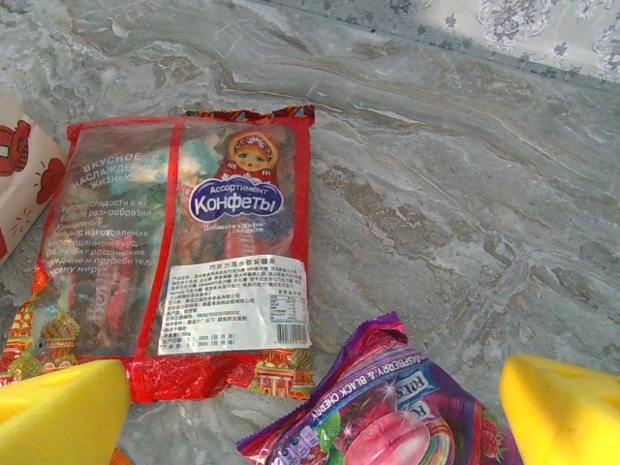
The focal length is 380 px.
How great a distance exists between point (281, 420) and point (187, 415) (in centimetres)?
7.0

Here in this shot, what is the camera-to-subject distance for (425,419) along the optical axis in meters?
0.212

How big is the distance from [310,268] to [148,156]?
0.497 ft

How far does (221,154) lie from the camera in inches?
11.21

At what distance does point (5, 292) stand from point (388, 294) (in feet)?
0.970

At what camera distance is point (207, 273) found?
251mm

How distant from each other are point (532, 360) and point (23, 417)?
0.101 metres

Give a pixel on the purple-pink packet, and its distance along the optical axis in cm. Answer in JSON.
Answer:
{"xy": [387, 421], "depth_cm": 21.2}

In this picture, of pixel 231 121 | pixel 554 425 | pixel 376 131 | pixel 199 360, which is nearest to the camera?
pixel 554 425

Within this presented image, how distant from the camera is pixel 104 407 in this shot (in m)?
0.084

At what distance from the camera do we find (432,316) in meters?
0.282

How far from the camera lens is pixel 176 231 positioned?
26.8cm

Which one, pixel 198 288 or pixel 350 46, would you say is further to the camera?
pixel 350 46

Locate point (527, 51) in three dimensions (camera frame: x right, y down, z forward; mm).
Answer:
(232, -194, 402)

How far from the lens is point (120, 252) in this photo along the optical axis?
0.866 ft

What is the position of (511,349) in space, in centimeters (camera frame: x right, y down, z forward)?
(14.5, 8.4, 27.1)

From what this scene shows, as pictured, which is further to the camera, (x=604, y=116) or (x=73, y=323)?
(x=604, y=116)

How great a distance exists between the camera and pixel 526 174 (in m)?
0.338
